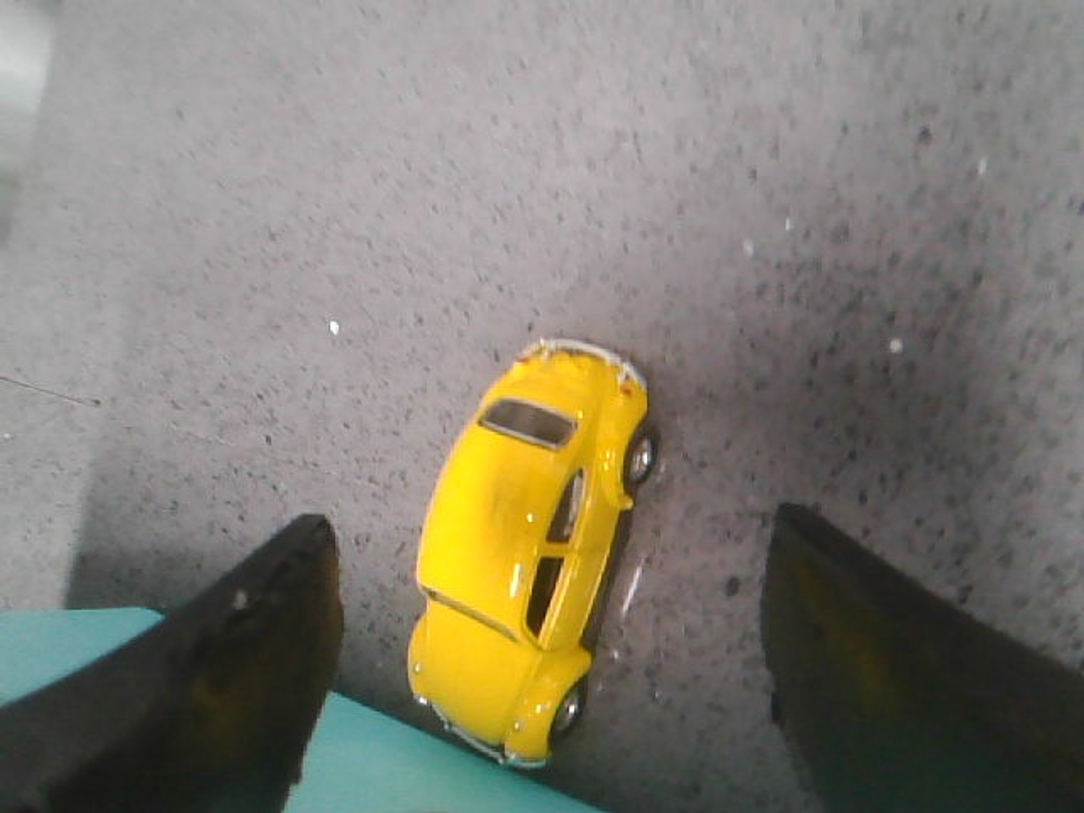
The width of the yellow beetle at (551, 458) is 4.8 cm.
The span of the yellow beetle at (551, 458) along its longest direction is 11.1 cm.
